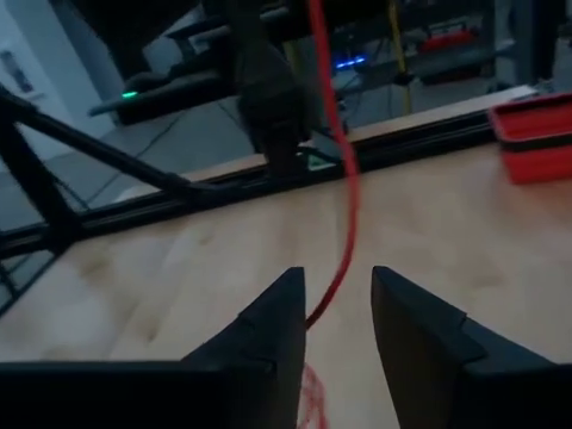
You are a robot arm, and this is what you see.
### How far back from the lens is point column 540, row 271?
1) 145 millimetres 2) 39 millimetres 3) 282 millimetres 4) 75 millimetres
3)

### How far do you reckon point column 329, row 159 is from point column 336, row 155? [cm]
1.3 centimetres

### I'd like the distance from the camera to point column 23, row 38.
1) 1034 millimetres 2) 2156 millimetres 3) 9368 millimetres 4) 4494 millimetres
4)

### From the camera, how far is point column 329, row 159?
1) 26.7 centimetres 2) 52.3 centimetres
2)

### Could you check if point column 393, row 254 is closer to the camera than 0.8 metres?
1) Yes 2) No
1)

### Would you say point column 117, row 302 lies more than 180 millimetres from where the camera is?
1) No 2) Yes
2)

